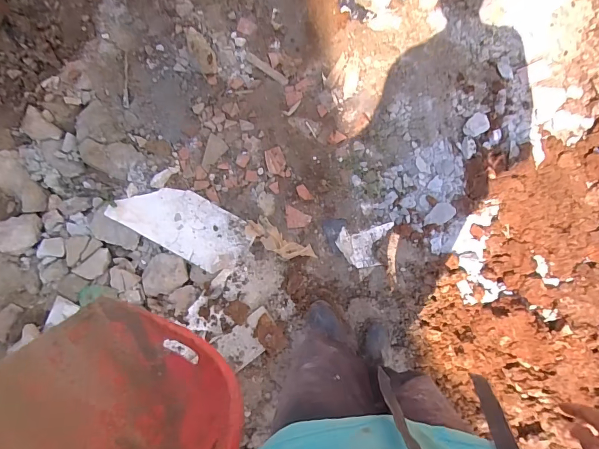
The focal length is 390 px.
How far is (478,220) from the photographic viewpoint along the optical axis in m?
1.157

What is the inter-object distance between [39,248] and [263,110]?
764mm

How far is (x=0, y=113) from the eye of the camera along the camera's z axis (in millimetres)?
1087

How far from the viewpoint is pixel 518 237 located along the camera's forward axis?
3.767 feet

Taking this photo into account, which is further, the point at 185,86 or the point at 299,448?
the point at 185,86

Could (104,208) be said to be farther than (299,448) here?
Yes

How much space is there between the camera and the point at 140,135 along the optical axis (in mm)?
1145

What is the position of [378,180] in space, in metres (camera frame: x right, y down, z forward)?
(0.242, -0.135, 1.182)

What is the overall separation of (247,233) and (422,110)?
0.638 m

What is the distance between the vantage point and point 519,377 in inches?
45.30

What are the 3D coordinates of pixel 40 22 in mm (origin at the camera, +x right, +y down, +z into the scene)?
(-739, -577, 1108)

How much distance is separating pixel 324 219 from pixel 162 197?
0.490m

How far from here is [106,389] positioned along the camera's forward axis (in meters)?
0.715

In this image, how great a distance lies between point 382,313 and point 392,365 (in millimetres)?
152

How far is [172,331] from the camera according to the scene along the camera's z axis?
0.794 meters

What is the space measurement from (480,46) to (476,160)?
333mm

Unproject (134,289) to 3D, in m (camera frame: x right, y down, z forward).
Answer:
(-0.490, 0.193, 1.157)

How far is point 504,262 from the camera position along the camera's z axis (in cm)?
115.9

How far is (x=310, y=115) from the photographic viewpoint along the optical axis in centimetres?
117.6

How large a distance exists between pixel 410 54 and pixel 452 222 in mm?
515

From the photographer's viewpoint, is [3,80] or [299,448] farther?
[3,80]
